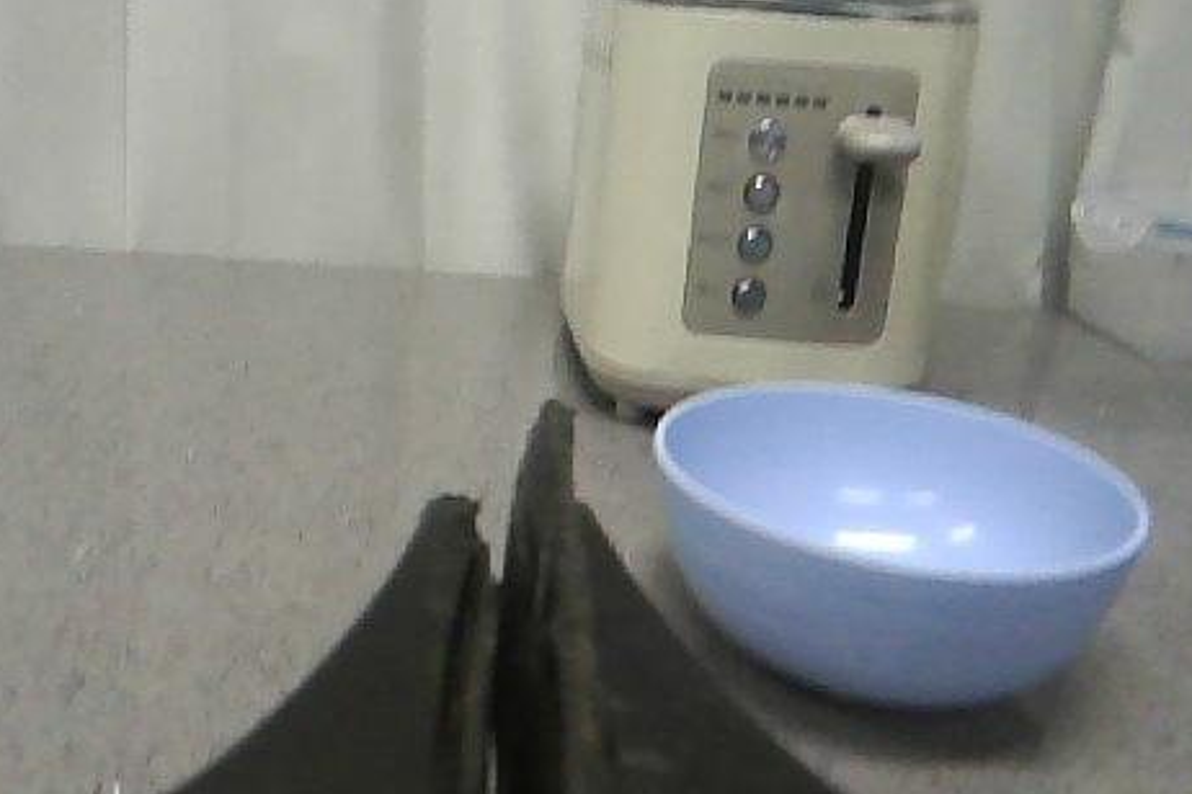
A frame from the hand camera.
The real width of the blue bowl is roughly 4.5 inches.
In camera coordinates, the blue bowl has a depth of 16.2 inches.
